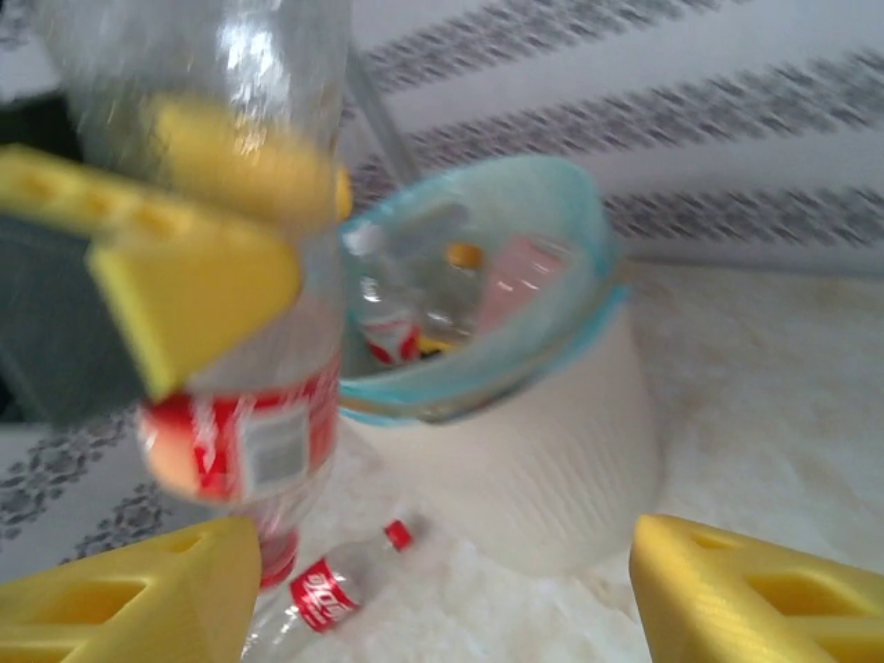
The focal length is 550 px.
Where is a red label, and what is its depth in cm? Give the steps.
Location: (323, 607)
Endpoints: (301, 573), (337, 622)
Size in pixels = √((337 - 301)² + (622 - 573)²) = 61 px
Actual size ≈ 5.9 cm
Depth = focal length × actual size / size in pixels = 550 × 5.9 / 61 = 53.2 cm
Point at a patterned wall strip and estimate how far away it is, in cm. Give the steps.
Location: (60, 459)
Endpoints: (34, 446), (70, 487)
Size in pixels = √((70 - 34)² + (487 - 446)²) = 55 px
Actual size ≈ 6.7 cm
Depth = focal length × actual size / size in pixels = 550 × 6.7 / 55 = 67.0 cm
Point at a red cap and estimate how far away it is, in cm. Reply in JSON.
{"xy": [397, 532], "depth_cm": 56.1}
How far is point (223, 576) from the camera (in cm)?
8.0
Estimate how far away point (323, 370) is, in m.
0.159
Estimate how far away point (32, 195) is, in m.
0.106
